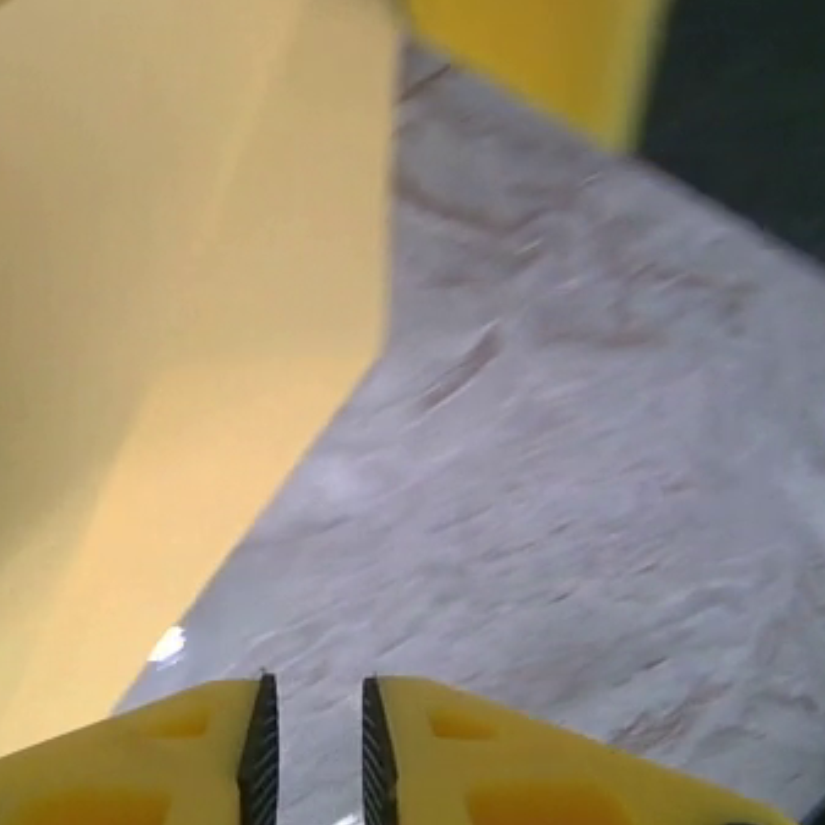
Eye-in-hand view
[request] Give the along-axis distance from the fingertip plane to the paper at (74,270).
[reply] About 5.4 centimeters
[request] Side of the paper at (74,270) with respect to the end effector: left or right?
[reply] Left
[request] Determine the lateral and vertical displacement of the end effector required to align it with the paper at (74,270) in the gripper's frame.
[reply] Left: 3.3 centimeters; up: 2.8 centimeters
